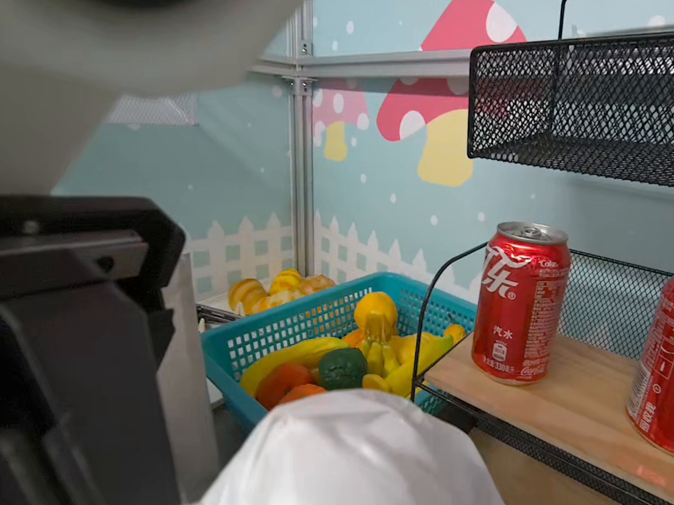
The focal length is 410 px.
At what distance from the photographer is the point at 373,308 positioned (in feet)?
1.949

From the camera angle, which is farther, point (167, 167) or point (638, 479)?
point (167, 167)

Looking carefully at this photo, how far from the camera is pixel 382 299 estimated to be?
1.996 feet

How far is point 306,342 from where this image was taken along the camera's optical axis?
568 millimetres

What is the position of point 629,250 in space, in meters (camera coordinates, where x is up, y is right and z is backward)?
(0.003, 0.324, -0.407)

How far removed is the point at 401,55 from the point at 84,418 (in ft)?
1.995

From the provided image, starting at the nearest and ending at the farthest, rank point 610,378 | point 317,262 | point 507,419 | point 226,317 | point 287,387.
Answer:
point 507,419
point 610,378
point 287,387
point 226,317
point 317,262

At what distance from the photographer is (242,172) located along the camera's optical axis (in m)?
0.833

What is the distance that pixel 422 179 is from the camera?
2.118 ft

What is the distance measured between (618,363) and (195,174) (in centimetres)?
70.9

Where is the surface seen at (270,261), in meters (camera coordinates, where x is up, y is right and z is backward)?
(-0.022, -0.133, -0.913)

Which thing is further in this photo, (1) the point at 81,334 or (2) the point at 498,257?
(2) the point at 498,257

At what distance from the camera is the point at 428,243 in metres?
0.652

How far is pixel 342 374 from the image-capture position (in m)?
0.460

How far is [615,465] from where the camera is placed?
0.233 meters

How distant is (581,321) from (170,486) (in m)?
0.508

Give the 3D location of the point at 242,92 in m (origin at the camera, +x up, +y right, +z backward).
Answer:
(0.269, -0.161, -0.796)

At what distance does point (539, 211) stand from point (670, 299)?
0.276m

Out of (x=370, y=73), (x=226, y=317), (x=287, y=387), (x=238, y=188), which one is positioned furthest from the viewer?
(x=238, y=188)

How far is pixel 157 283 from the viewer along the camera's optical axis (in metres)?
0.124

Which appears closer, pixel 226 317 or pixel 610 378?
pixel 610 378

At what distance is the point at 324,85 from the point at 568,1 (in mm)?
469
